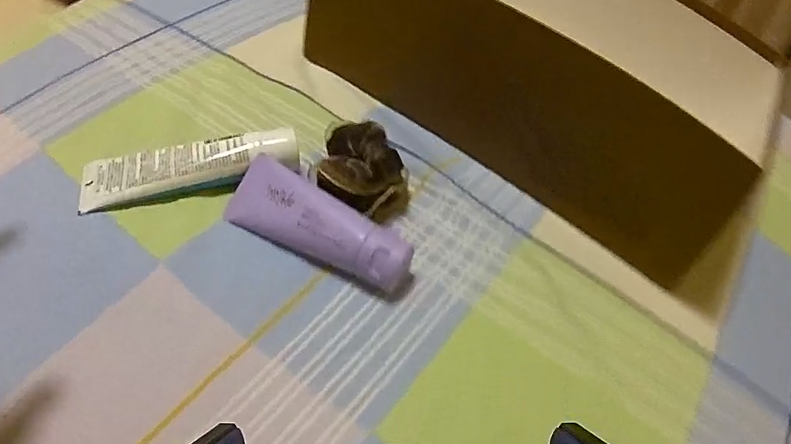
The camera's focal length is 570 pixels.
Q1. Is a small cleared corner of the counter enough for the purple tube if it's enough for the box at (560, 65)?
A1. Yes

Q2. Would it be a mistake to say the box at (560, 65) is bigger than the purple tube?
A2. No

